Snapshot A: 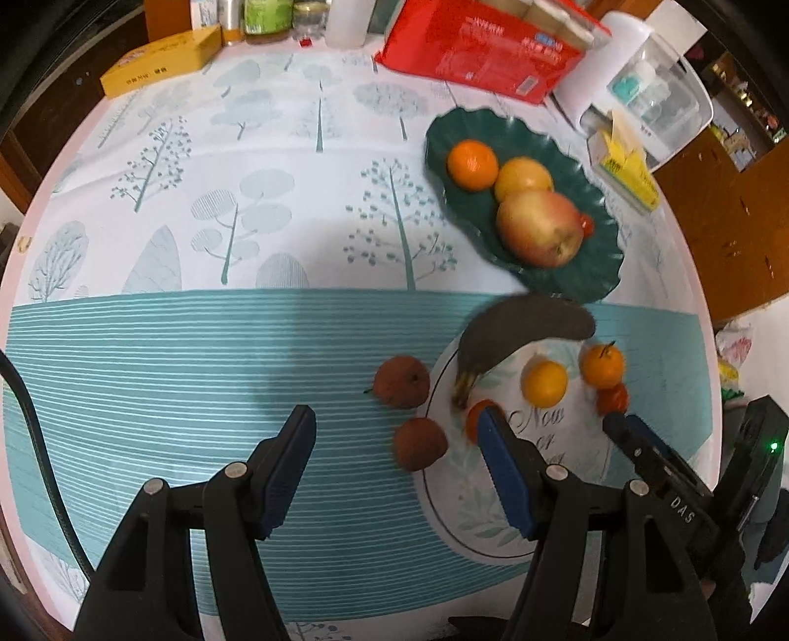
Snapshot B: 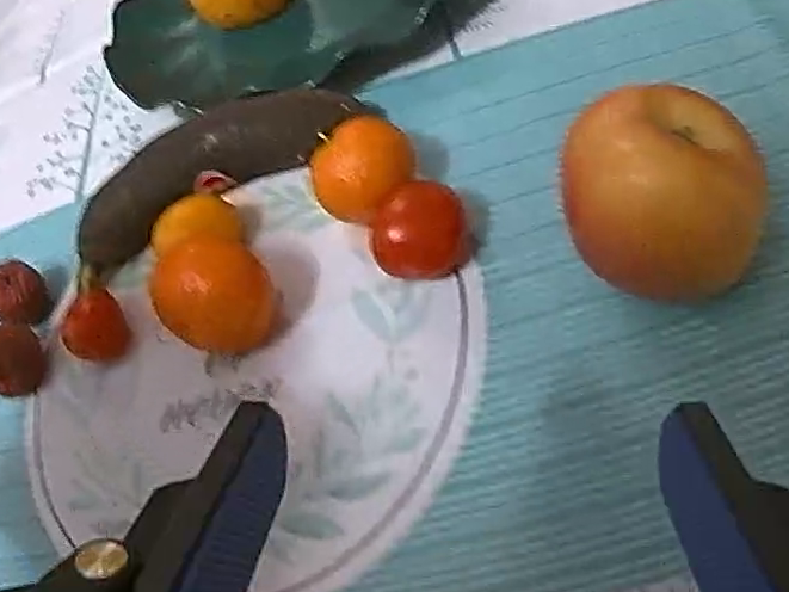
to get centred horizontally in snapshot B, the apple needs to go left.
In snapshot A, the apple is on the right.
